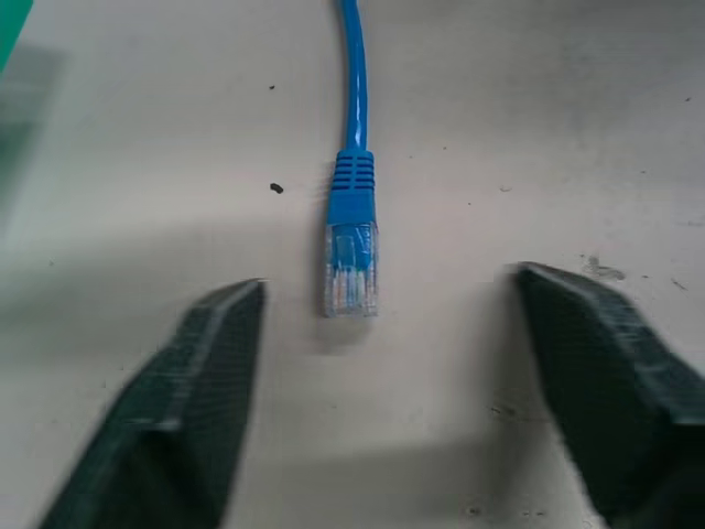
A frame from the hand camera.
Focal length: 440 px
From the camera's viewpoint, the farther of the surface at (x=491, y=261) and the surface at (x=187, y=352) is the surface at (x=491, y=261).
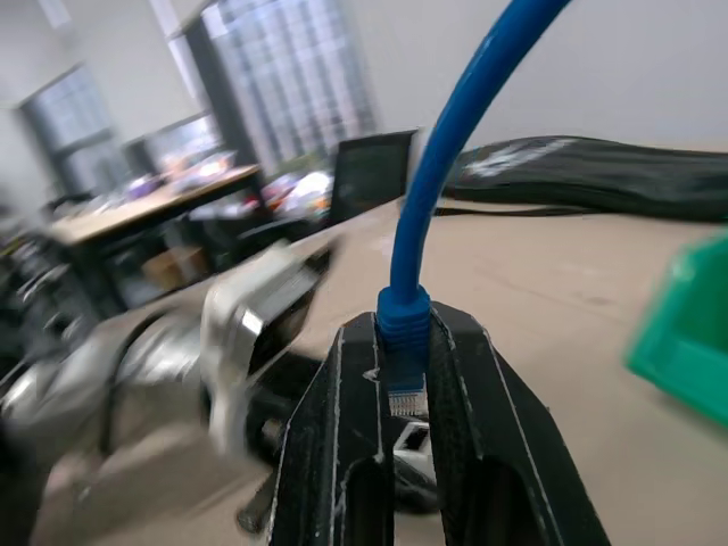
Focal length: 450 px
From the camera's viewpoint, the farther of the surface at (x=217, y=513) and the surface at (x=209, y=316) is the surface at (x=217, y=513).
